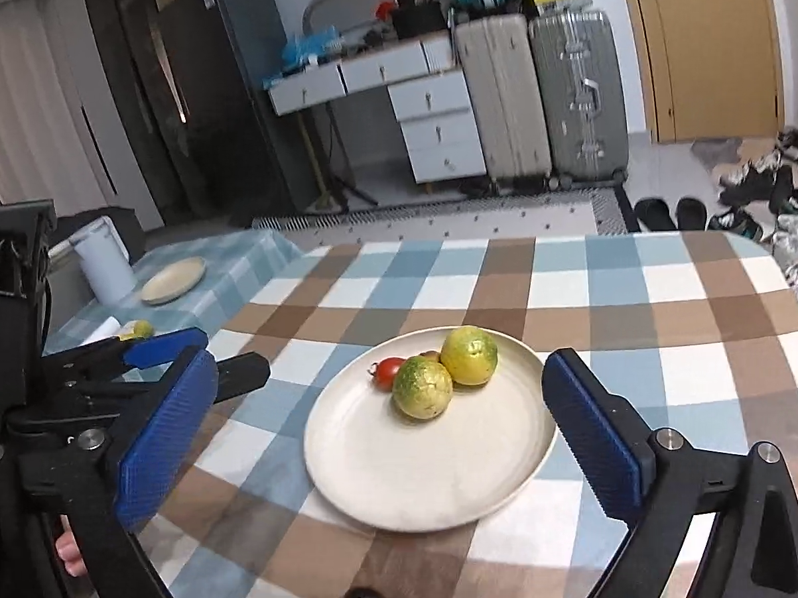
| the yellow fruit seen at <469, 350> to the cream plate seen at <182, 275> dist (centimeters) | 86.2 |
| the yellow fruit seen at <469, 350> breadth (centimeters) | 4.5 |
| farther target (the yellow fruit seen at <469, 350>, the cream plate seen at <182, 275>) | cream plate |
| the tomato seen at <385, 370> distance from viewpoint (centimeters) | 33.9 |
